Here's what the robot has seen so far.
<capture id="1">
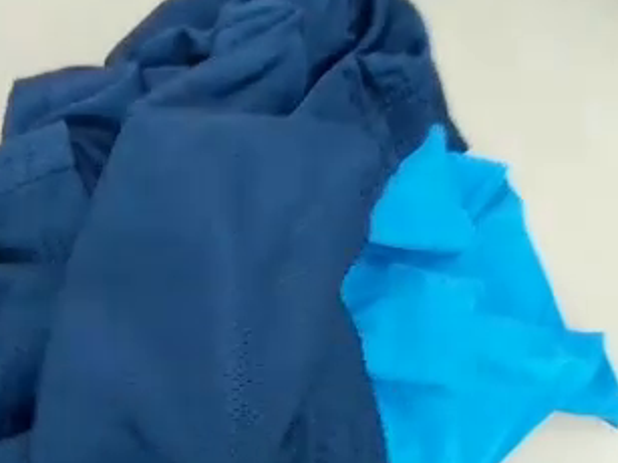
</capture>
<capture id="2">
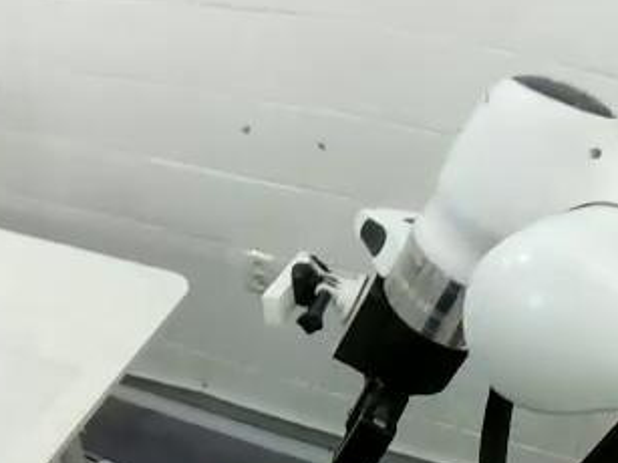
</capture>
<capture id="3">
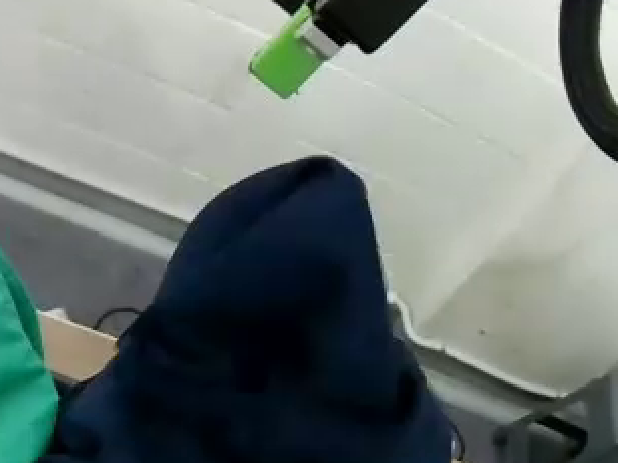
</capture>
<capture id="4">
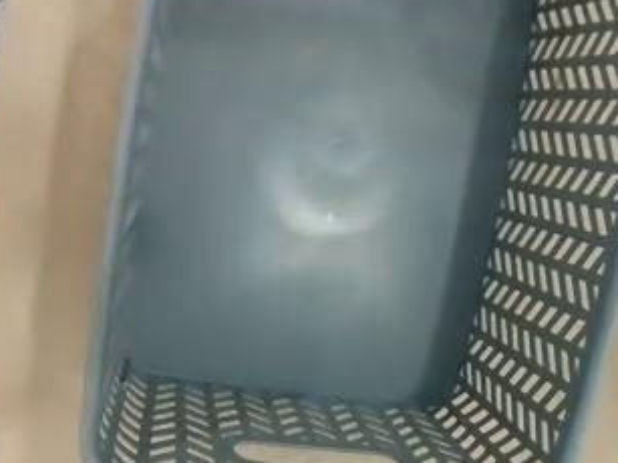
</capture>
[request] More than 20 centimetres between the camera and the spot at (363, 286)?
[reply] Yes
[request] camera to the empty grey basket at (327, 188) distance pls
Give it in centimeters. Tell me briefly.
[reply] Close to 40.0 centimetres.
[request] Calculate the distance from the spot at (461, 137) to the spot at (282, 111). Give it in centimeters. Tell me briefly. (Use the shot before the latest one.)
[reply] Somewhere around 38.3 centimetres.
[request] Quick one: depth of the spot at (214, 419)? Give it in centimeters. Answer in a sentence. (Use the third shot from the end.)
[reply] I'd say 214.3 centimetres.
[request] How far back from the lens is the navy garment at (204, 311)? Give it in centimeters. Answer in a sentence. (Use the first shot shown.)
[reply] It's about 15.6 centimetres away.
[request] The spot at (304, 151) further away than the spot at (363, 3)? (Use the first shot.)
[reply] No
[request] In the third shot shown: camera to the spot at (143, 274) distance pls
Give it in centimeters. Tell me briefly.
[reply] 173.6 centimetres, roughly.
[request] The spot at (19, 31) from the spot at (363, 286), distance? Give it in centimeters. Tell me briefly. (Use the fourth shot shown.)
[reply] Roughly 23.6 centimetres in a straight line.
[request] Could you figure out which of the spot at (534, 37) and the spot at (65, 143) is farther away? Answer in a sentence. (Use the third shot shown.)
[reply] That would be the spot at (65, 143).
